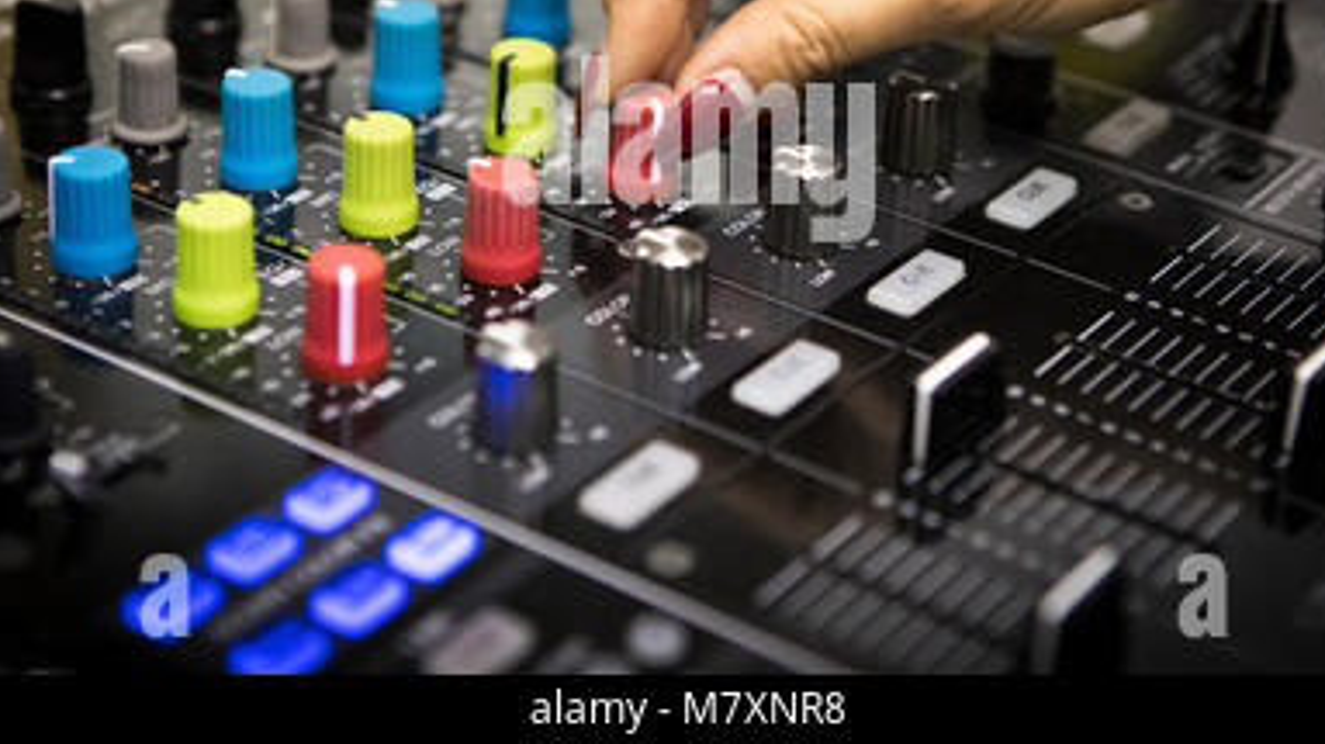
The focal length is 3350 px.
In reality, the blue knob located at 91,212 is 1 cm wide.
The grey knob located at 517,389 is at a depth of 40 cm.
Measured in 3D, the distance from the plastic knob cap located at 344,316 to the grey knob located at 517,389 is 3 cm.
